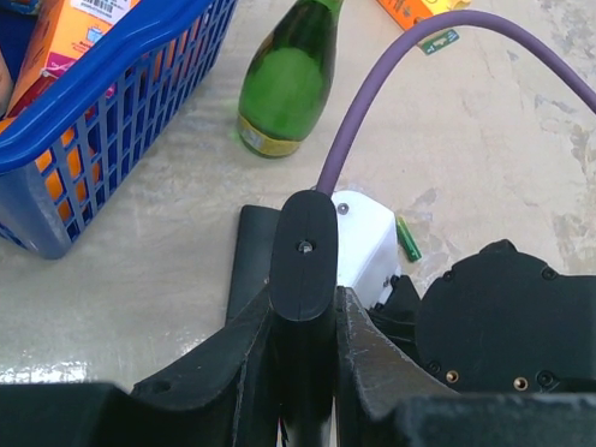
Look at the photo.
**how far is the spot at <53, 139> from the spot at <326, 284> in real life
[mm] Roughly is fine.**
~122 mm

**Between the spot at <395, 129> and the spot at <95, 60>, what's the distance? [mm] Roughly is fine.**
~354 mm

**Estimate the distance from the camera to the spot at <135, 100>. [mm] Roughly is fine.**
~276 mm

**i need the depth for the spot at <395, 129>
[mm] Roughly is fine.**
~481 mm

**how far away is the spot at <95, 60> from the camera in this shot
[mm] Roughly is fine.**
~176 mm

